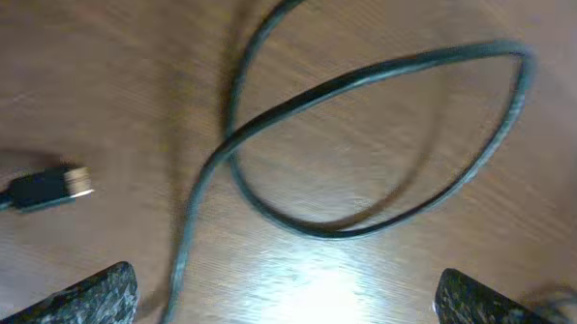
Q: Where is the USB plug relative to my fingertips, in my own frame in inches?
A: left 4.2 inches, up 0.2 inches, forward 2.0 inches
